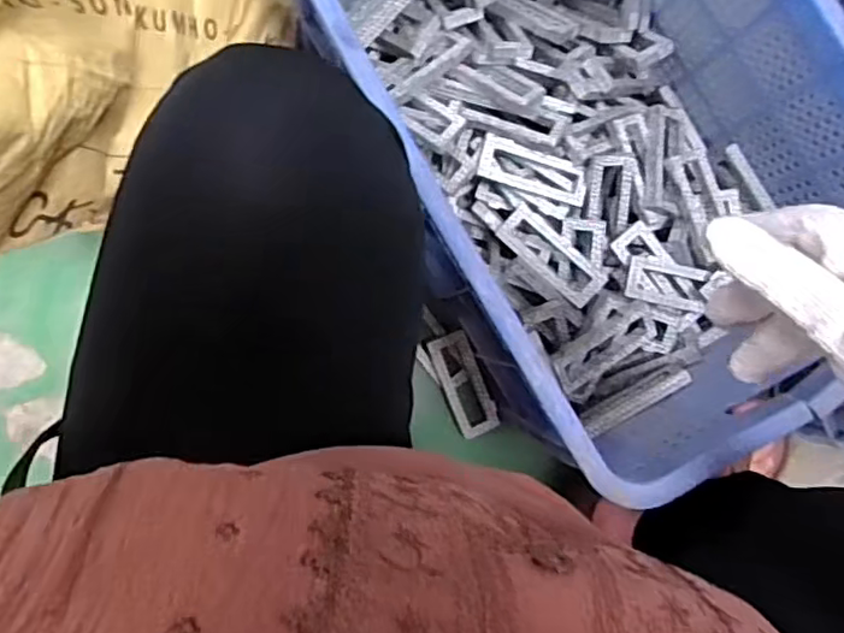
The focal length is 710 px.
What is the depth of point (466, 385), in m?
0.75
